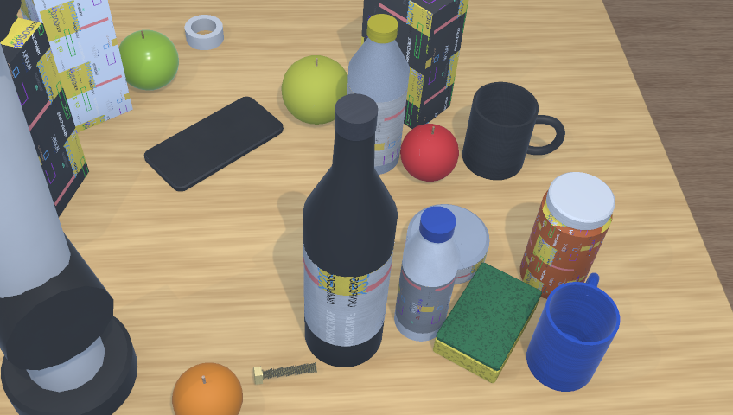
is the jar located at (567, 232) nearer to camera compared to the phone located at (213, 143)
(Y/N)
Y
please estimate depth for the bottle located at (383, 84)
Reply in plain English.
The camera is separated from the bottle located at (383, 84) by 32.9 in.
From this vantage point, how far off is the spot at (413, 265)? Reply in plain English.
The spot at (413, 265) sits 28.4 in from the camera.
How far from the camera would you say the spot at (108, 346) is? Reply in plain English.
The z-distance from the camera to the spot at (108, 346) is 29.3 in.
